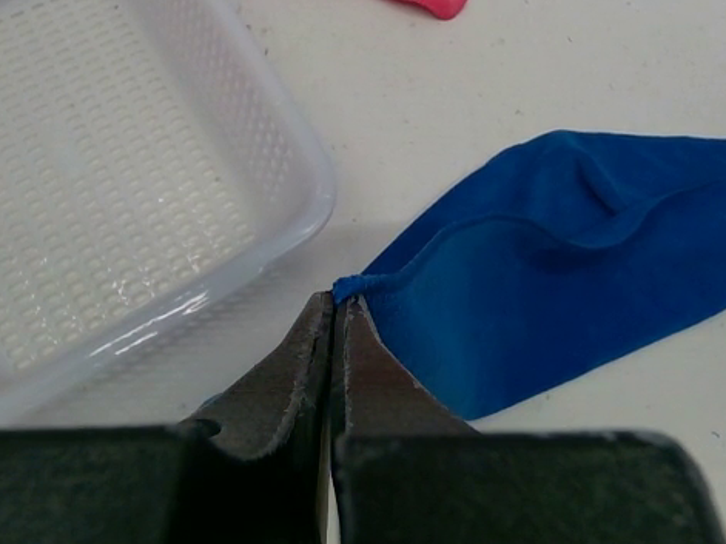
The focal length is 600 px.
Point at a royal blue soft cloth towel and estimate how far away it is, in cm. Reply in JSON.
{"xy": [584, 247], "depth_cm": 40.1}
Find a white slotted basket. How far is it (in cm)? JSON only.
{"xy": [94, 159], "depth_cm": 42.0}
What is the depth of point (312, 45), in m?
0.48
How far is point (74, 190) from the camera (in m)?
0.41
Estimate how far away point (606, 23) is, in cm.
51.3
